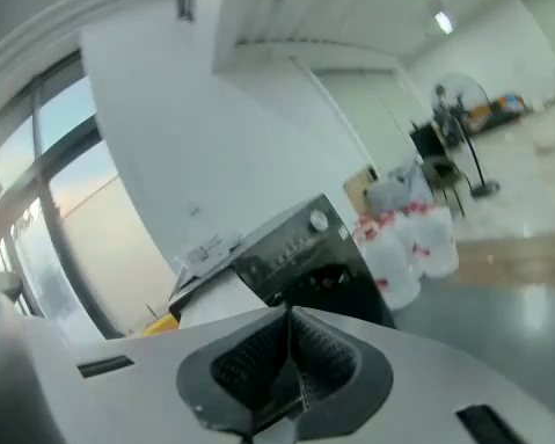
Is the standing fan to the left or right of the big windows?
Right
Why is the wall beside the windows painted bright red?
The wall beside the windows is white, not red.
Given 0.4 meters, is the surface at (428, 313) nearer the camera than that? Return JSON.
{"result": false}
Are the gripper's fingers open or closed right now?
Closed or nearly closed
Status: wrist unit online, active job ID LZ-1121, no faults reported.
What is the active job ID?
LZ-1121
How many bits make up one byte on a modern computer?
Eight bits
